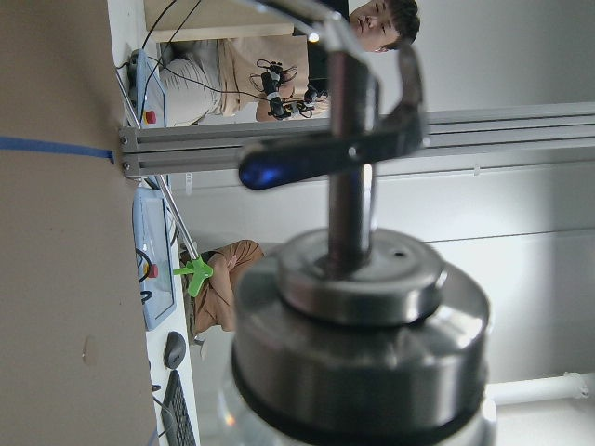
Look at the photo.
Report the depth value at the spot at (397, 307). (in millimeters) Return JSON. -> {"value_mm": 147}
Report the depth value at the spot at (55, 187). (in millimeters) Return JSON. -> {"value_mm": 398}
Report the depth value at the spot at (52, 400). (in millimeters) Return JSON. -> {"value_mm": 365}
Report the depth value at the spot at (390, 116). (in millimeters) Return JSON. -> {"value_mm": 176}
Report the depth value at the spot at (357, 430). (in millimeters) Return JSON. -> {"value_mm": 140}
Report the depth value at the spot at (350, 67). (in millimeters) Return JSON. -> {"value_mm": 150}
